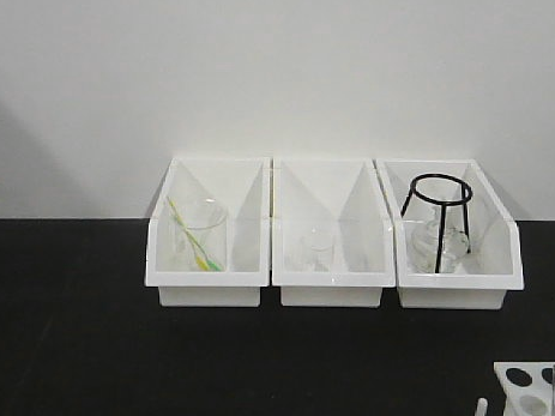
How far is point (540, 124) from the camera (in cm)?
90.2
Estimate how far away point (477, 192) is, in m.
0.860
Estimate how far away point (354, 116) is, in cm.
89.1
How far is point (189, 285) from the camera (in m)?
0.739
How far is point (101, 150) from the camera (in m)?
0.916
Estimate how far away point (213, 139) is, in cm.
91.1
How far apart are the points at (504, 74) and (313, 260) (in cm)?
39.3
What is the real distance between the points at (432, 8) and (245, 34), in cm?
26.5
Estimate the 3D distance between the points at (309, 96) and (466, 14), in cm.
25.0
